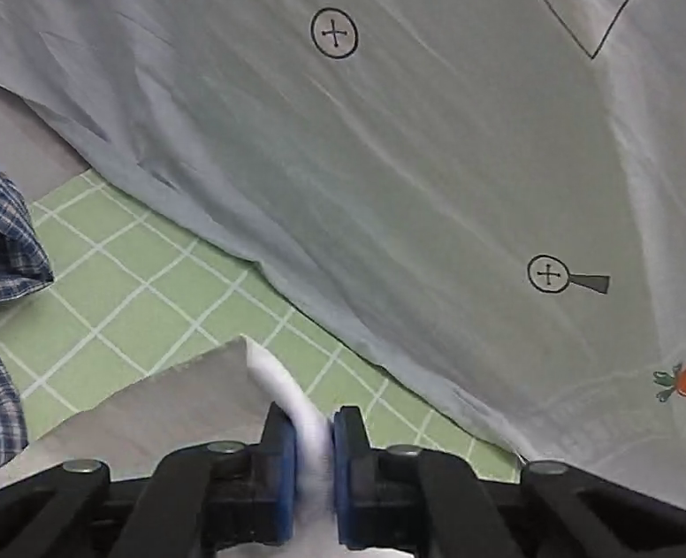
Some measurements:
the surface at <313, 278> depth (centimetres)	44.0
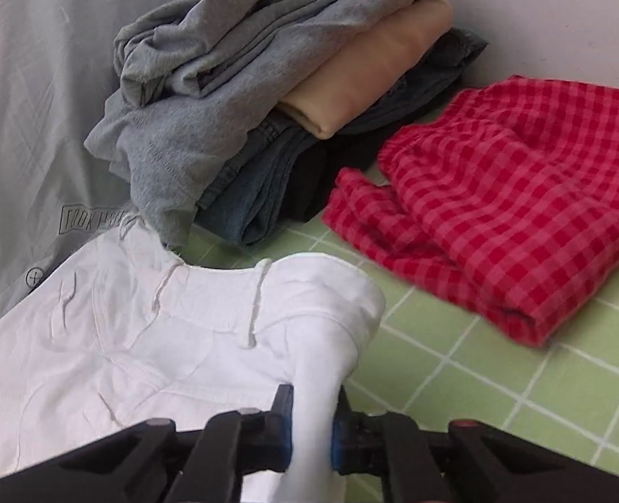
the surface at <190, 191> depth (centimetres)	28.1
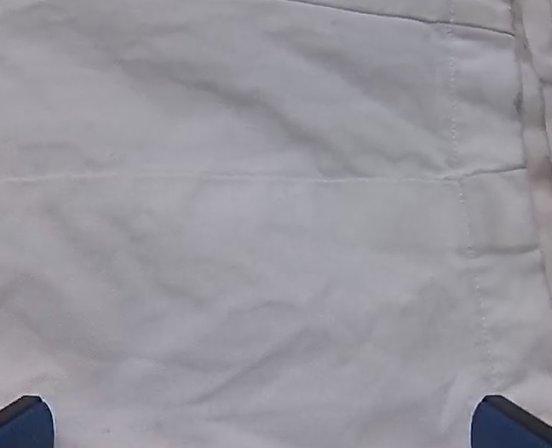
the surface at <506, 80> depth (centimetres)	19.8
